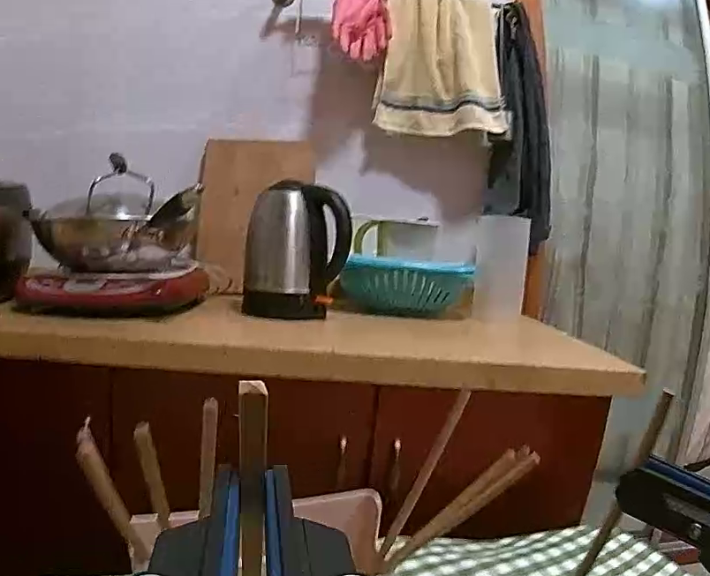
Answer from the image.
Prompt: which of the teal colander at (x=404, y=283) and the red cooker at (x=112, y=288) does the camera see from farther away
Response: The teal colander.

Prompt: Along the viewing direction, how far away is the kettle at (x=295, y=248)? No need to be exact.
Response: 89 cm.

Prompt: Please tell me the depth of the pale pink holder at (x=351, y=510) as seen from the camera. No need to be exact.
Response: 39 cm.

